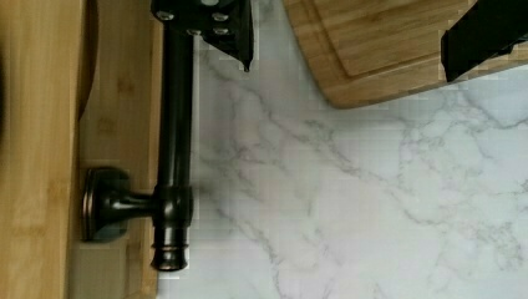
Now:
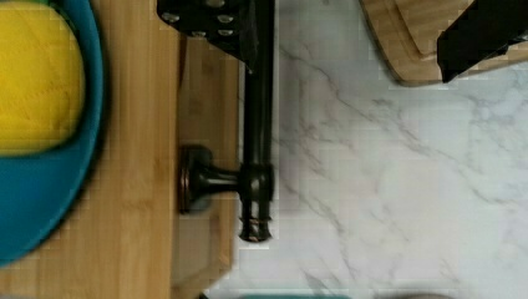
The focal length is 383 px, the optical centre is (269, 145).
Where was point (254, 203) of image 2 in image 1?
[168, 229]
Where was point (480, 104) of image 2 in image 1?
[410, 125]
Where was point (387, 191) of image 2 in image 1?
[319, 214]
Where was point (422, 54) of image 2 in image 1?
[350, 75]
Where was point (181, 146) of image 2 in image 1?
[84, 167]
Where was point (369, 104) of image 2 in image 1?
[300, 124]
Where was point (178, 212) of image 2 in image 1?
[78, 240]
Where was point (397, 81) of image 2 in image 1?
[327, 101]
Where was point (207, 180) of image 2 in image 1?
[114, 204]
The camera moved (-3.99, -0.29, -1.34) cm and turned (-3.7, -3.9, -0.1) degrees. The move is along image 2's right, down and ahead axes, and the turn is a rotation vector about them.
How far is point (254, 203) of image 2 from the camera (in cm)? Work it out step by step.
Match in image 1: (168, 229)
Lens distortion: small
With the camera's turn undone = (168, 229) rotated by (3.7, 3.9, 0.1) degrees = (196, 202)
Parallax in x = 196 - 254 = -58 px
Pixels from centre = 196 - 269 = -73 px
Depth = (focal length × move right - pixels from centre × move ahead) / parallax = (383 × (-3.99) - (-73) × (-1.34)) / (-58) = (-1528.17 - 97.82) / (-58) = -1625.99 / (-58) = 28.0 cm
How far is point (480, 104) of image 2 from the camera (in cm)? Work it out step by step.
Match in image 1: (410, 125)
Lens distortion: small
With the camera's turn undone = (410, 125) rotated by (3.7, 3.9, 0.1) degrees = (441, 99)
Parallax in x = 441 - 480 = -39 px
Pixels from centre = 441 - 269 = 172 px
Depth = (focal length × move right - pixels from centre × move ahead) / parallax = (383 × (-3.99) - 172 × (-1.34)) / (-39) = (-1528.17 - (-230.48)) / (-39) = -1297.69 / (-39) = 33.3 cm
